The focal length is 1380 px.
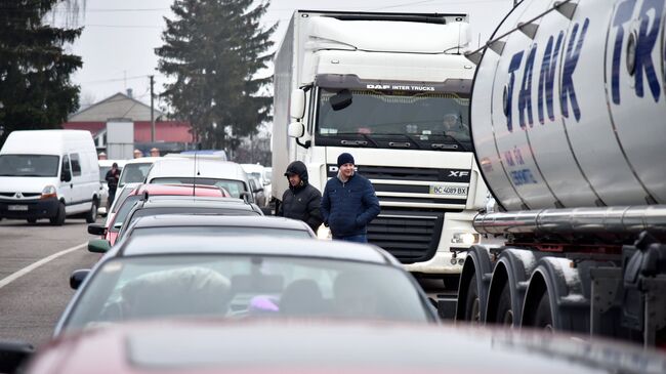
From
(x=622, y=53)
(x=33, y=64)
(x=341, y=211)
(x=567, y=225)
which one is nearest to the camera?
(x=622, y=53)

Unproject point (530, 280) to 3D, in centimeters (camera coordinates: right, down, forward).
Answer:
(124, 59, 871)

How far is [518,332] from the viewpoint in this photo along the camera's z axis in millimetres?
3502

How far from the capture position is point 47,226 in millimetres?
37656

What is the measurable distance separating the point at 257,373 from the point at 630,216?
4.72 meters

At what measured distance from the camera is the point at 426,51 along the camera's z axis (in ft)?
59.1

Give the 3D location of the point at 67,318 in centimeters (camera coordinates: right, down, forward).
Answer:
(-105, 52, 546)

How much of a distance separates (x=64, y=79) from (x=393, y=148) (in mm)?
48205

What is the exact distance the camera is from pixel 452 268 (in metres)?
17.6

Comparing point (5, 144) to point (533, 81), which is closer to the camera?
point (533, 81)

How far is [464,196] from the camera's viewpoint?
58.0 feet

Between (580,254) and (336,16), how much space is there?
11.2 m

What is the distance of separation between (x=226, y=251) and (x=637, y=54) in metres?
2.38

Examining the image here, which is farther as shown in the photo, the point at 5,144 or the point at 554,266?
the point at 5,144

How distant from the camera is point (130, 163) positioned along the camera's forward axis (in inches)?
1316

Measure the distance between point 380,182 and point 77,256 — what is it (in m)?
8.92

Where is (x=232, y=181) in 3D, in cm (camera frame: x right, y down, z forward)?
(-160, -8, 2192)

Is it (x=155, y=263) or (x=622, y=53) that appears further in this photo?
(x=622, y=53)

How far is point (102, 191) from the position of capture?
168 ft

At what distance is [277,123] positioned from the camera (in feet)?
84.4

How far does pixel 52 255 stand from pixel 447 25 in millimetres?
9833

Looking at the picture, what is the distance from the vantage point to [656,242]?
21.6ft

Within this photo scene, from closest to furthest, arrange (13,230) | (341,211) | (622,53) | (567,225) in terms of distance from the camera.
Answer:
(622,53), (567,225), (341,211), (13,230)
